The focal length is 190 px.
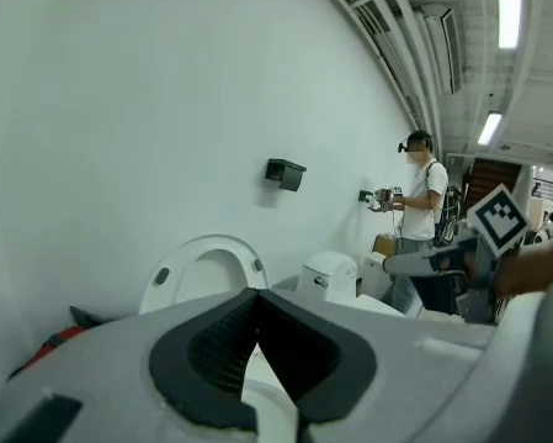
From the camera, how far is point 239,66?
635mm

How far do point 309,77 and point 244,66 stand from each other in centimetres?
47.3

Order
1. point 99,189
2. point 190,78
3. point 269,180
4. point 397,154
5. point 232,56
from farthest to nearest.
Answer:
point 397,154
point 269,180
point 232,56
point 190,78
point 99,189

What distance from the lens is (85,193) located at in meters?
0.420

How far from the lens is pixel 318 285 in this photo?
94.0 centimetres

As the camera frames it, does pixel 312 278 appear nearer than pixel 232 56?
No

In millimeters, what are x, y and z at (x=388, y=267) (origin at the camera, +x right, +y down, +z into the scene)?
(145, 61, 225)

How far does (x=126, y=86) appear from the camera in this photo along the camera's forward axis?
1.315 ft

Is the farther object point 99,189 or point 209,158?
point 209,158

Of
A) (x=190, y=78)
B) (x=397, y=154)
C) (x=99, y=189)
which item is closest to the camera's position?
(x=99, y=189)

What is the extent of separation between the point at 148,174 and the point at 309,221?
0.978m

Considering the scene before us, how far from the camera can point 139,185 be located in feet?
1.764

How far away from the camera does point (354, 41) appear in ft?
3.779

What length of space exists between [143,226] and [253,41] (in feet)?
3.108

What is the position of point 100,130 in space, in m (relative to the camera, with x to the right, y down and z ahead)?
(-0.556, -0.277, 0.396)

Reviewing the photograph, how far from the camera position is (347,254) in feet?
6.088

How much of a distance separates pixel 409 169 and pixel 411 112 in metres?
1.059

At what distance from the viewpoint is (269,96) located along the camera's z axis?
30.78 inches

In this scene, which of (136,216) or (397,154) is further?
(397,154)

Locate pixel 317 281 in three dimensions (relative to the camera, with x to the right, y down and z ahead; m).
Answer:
(0.210, 0.312, 0.947)

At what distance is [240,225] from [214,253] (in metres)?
0.423

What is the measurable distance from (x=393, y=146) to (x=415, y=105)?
98.9 cm

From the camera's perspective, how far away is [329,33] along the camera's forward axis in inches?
36.94
